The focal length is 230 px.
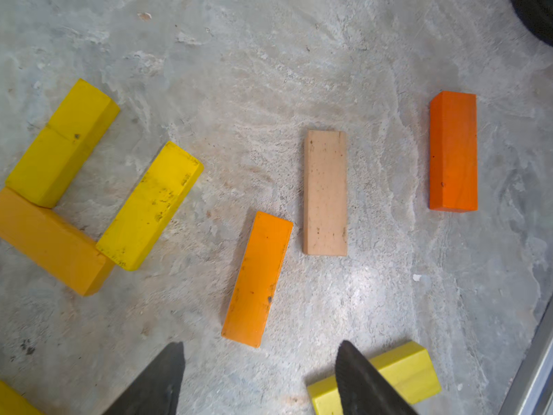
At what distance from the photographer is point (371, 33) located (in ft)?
0.70

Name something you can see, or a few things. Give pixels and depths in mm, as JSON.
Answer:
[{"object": "tan block", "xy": [326, 194], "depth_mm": 174}, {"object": "loose orange block", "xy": [258, 280], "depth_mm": 161}]

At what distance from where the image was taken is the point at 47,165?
15.3 centimetres

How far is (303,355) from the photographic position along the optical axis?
0.17 metres

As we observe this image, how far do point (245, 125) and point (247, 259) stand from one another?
0.10 metres

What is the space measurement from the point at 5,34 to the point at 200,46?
15.2cm

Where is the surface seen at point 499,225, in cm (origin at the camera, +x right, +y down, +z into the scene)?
(18.4, 1.4, 20.6)

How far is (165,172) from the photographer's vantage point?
159mm

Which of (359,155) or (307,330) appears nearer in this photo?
(307,330)

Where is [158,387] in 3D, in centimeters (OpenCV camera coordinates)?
(-3.6, 5.2, 6.7)

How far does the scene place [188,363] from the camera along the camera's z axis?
157mm

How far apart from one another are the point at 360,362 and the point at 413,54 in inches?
9.35

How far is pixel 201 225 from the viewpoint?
0.563 ft

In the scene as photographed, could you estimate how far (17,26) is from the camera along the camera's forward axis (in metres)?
0.17

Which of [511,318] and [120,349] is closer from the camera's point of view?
[120,349]

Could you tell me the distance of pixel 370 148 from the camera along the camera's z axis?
0.20 m

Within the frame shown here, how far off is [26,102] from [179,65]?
0.392 feet
